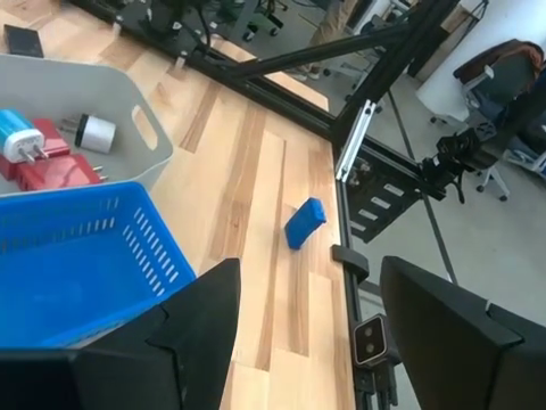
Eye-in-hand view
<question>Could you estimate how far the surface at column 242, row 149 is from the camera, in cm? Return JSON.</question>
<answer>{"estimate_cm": 55.8}</answer>
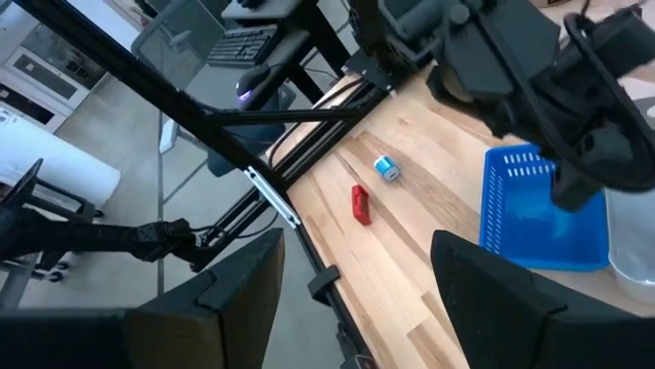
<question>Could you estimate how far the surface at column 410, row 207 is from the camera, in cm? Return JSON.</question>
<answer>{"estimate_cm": 52.7}</answer>
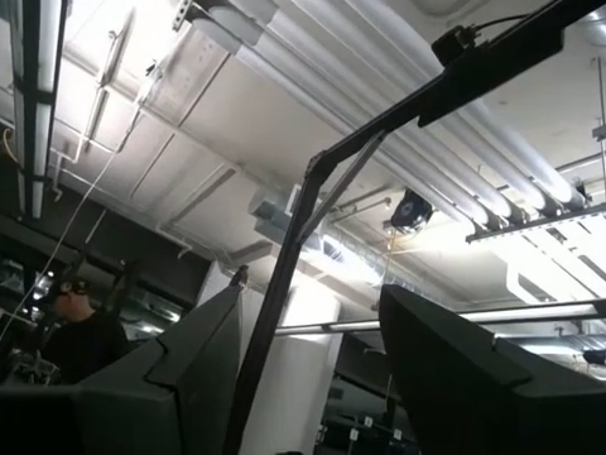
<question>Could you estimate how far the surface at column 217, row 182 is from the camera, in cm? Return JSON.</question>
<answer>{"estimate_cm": 310.1}</answer>
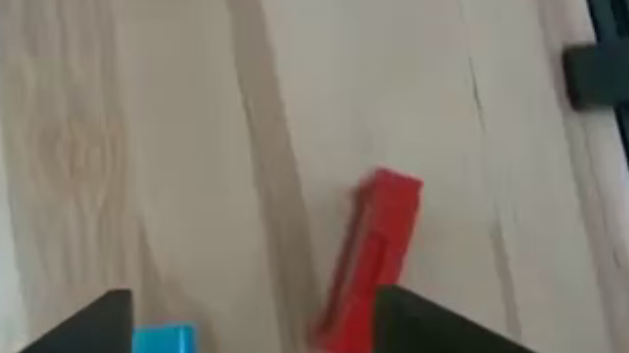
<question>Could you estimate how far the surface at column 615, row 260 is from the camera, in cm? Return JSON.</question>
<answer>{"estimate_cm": 26.7}</answer>
